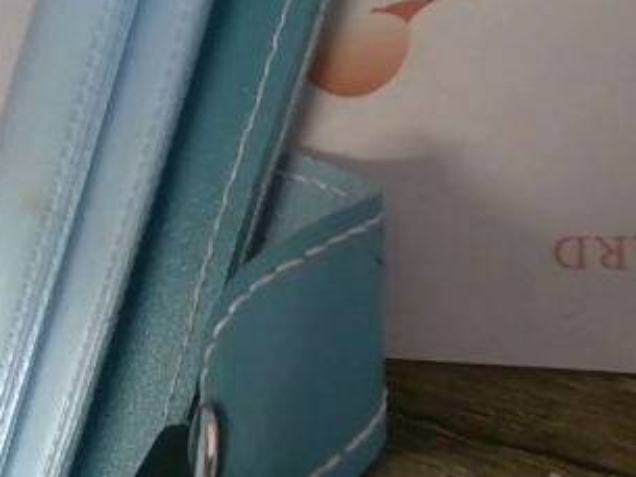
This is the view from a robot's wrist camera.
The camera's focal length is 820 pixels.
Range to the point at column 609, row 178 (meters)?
0.08
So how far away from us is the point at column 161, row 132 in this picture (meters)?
0.09
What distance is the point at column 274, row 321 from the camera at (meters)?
0.08
